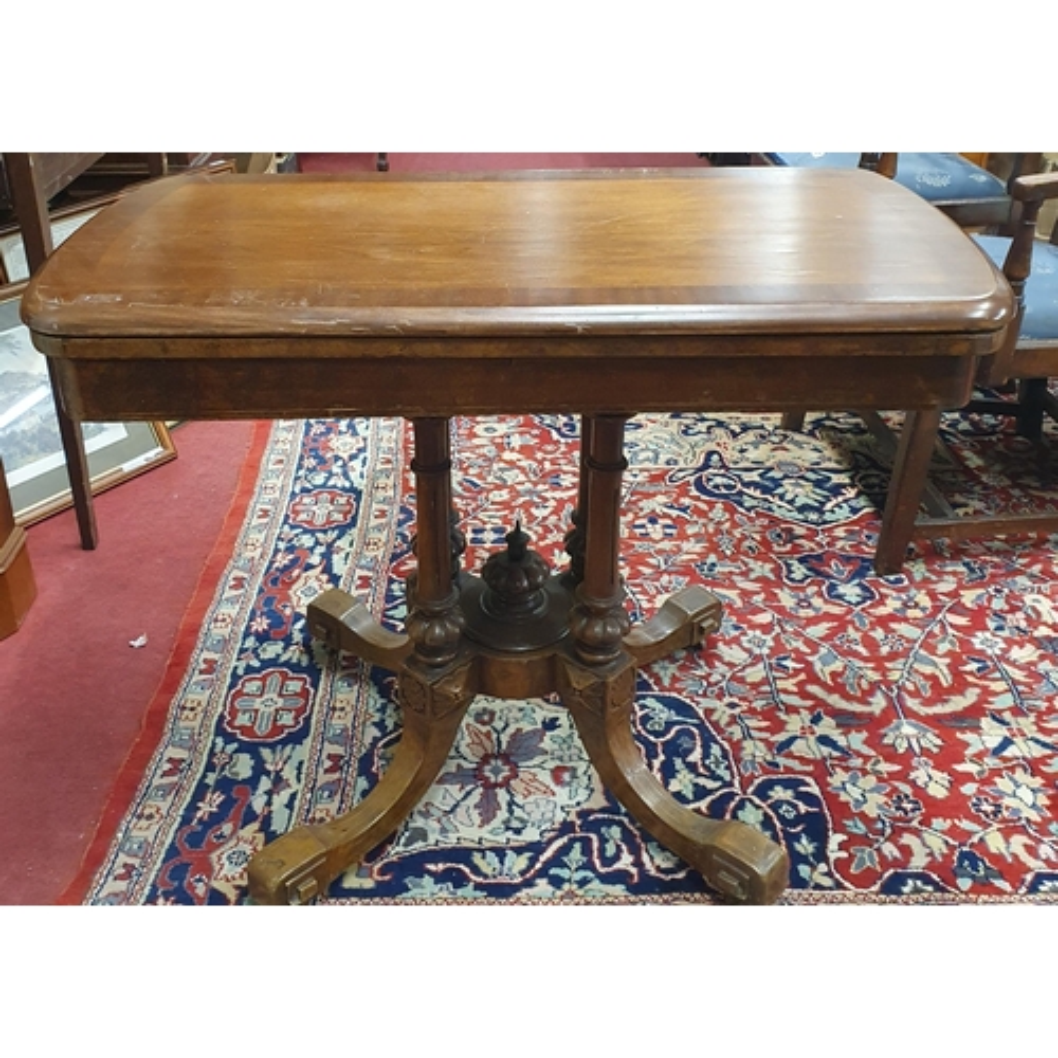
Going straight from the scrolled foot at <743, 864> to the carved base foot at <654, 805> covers 0.13m.
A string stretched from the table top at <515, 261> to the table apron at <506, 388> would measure 0.13m.
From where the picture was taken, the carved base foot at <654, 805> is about 1.85m away.
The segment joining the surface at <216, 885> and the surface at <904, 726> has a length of 0.86m.
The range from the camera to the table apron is 1.49m.
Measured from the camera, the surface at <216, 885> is 1.83m away.
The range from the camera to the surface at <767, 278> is 1.51m.
